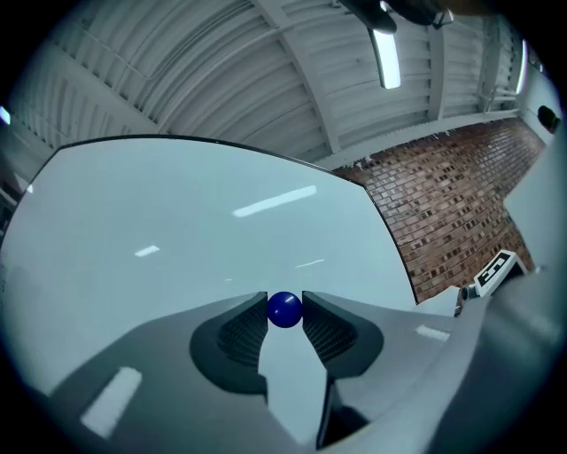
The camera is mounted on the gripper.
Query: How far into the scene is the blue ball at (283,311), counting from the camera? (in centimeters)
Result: Maybe 10.0 cm.
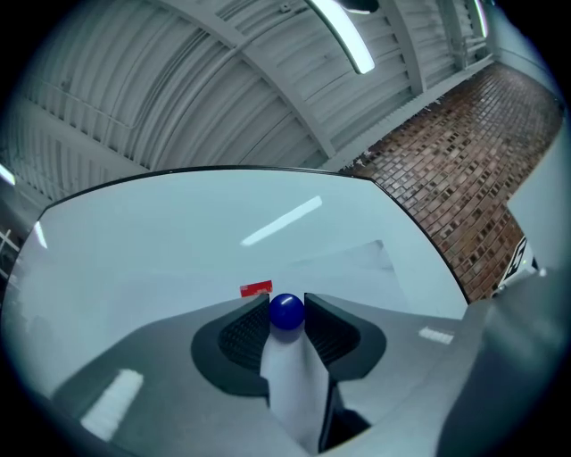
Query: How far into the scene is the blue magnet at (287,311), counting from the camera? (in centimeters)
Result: Maybe 9.8 cm.
